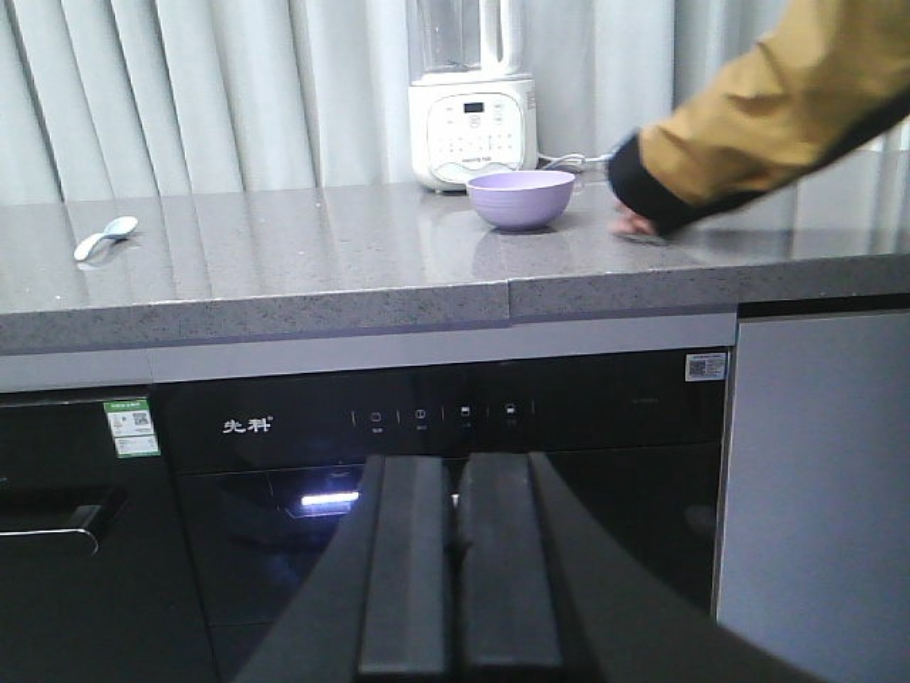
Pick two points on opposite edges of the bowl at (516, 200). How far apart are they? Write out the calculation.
Real span ≈ 11.5 cm
Opposite edges: (473, 203), (569, 198)
Span in pixels = sqrt((569 - 473)^2 + (203 - 198)^2) = 96 px
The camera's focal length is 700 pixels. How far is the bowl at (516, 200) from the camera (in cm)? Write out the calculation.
Distance = focal length * real span / span in pixels = 700 * 11.5 / 96 = 83.9 cm
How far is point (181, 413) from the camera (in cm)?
74.4
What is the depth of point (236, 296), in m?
0.689
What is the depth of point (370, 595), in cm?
8.2
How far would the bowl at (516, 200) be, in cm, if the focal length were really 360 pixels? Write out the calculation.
Distance = focal length * real span / span in pixels = 360 * 11.5 / 96 = 43.1 cm
